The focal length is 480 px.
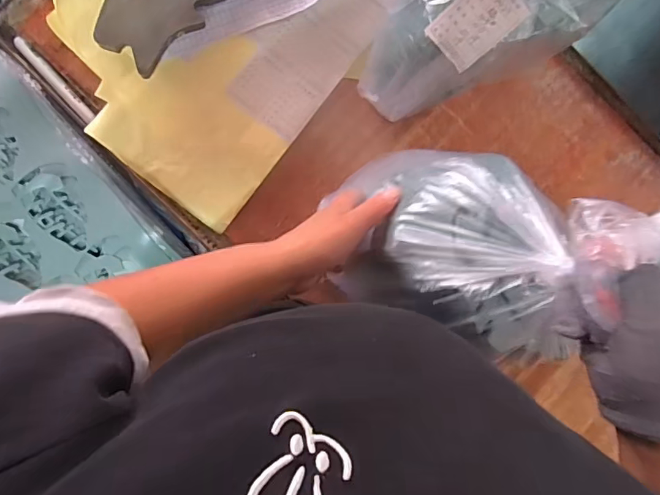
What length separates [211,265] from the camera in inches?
13.45

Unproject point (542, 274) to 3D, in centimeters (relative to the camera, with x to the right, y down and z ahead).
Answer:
(13.7, 1.5, 33.7)

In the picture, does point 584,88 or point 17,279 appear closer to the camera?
point 584,88

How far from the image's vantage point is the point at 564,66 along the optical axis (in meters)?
0.623

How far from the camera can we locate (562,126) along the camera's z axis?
641 millimetres

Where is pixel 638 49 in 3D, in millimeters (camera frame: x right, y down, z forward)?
(653, -429, 1082)

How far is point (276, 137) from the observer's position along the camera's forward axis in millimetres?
556

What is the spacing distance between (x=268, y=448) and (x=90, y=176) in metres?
0.935

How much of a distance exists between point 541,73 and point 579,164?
12.7 cm

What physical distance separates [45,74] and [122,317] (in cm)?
38.7

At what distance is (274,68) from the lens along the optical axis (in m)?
0.547

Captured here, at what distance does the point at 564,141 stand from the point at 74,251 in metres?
0.886

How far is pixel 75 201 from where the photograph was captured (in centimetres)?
92.4

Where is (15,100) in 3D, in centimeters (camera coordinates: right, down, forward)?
(-64.9, -30.2, 88.8)

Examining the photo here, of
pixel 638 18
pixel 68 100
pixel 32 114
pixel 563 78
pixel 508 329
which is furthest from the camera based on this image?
pixel 638 18

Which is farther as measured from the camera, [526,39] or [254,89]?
[254,89]

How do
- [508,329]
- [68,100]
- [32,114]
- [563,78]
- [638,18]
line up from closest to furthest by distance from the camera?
[508,329] → [68,100] → [563,78] → [32,114] → [638,18]

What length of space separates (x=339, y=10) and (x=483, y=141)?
24.5 cm

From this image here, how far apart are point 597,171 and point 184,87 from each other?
53.0 cm

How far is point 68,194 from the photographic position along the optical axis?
3.019 ft

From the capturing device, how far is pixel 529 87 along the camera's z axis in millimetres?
621

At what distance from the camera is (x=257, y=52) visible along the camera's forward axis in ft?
1.767

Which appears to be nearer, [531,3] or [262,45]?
[531,3]
